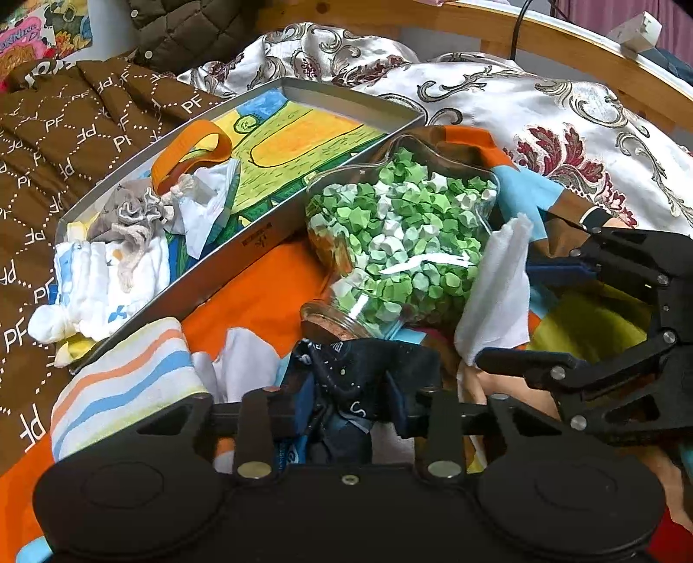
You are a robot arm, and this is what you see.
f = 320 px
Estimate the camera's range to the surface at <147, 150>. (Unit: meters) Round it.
0.31
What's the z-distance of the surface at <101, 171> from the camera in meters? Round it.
0.30
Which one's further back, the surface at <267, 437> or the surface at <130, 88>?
surface at <130, 88>
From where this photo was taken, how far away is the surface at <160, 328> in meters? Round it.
0.15
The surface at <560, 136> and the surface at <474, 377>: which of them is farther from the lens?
surface at <560, 136>
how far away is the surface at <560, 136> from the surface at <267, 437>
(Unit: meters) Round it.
0.37
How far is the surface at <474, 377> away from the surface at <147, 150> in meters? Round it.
0.42
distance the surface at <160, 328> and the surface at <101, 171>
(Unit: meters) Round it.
0.32
